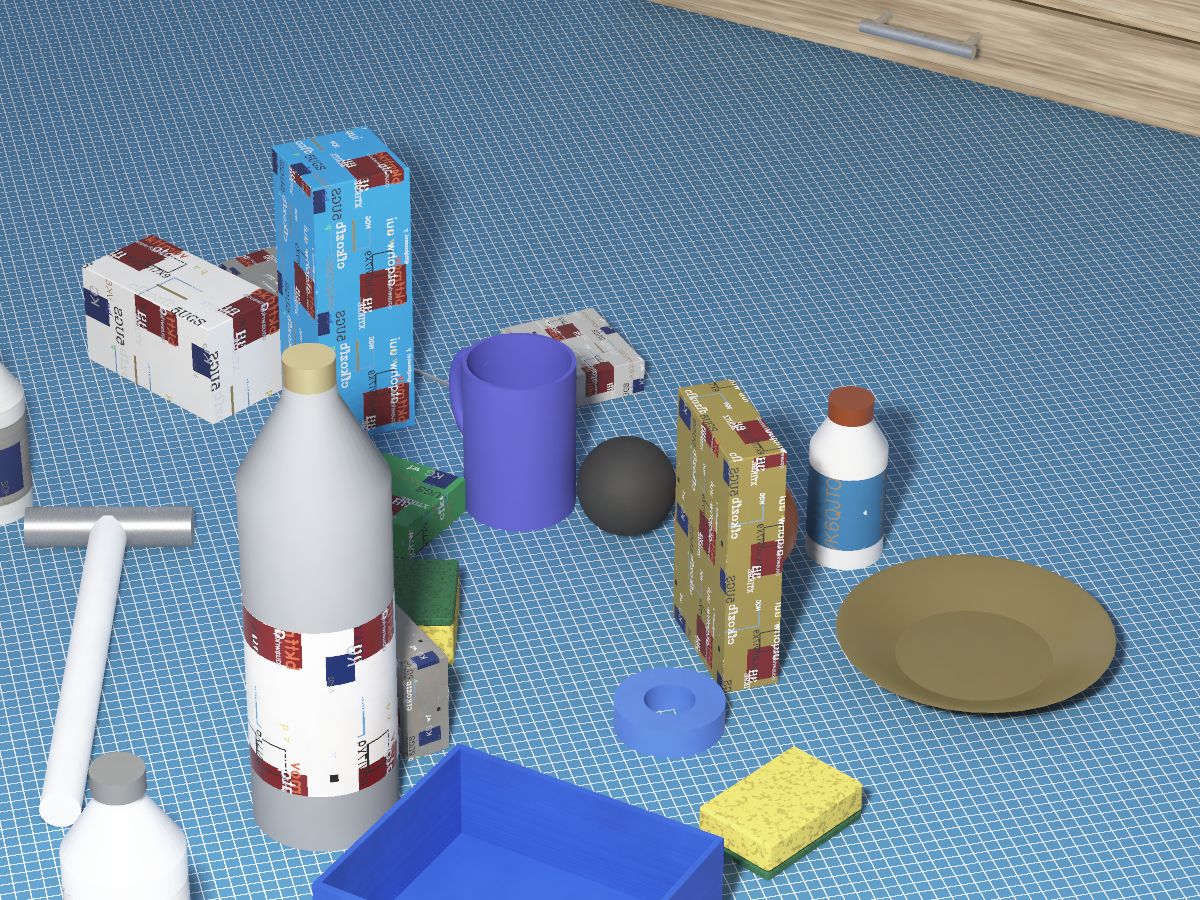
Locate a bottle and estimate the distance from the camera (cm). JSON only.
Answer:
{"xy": [847, 483], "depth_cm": 236.7}

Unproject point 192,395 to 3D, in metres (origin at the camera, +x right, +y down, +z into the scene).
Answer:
(-0.286, -0.038, 2.556)

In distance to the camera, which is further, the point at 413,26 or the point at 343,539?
the point at 413,26

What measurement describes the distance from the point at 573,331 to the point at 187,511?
0.350m

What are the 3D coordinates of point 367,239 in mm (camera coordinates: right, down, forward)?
(-157, -142, 2460)

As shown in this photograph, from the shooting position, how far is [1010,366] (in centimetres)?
263.1

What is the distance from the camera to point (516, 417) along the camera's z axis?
239.3 centimetres

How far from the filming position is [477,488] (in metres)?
2.436

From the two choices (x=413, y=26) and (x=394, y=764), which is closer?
(x=394, y=764)

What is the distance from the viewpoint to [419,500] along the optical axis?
7.942ft

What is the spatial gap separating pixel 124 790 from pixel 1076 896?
1.862 feet

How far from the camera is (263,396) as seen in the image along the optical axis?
2.581 meters

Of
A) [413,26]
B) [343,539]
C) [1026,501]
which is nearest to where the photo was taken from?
[343,539]

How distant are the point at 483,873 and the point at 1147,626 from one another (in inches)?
19.54

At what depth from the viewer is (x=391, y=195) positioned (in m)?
2.452

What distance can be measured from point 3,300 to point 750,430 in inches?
28.53

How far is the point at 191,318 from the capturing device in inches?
99.44

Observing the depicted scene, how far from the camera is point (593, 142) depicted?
9.613 feet
